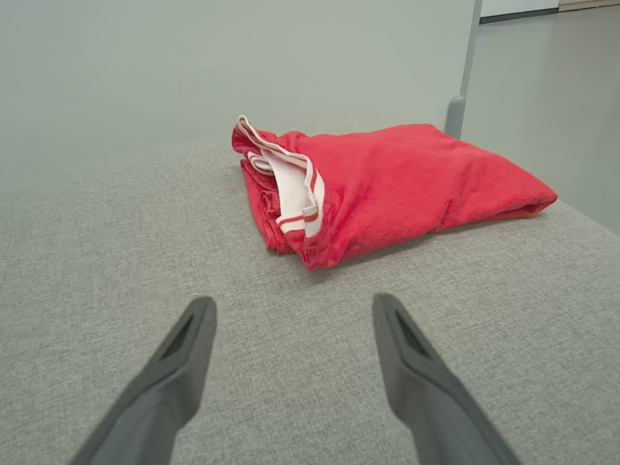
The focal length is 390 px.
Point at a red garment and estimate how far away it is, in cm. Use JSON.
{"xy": [412, 184], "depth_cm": 27.9}
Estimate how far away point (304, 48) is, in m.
0.717
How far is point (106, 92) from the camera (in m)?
0.663
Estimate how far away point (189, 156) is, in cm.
41.0
